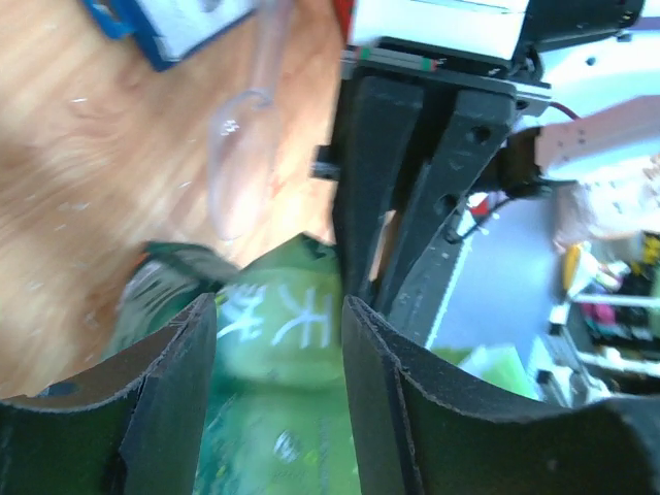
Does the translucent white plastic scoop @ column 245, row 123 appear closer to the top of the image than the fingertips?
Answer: Yes
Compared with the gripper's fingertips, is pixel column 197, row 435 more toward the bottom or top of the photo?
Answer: Bottom
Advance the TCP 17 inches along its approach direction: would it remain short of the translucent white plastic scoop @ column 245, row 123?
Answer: No
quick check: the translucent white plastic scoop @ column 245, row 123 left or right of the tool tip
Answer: left
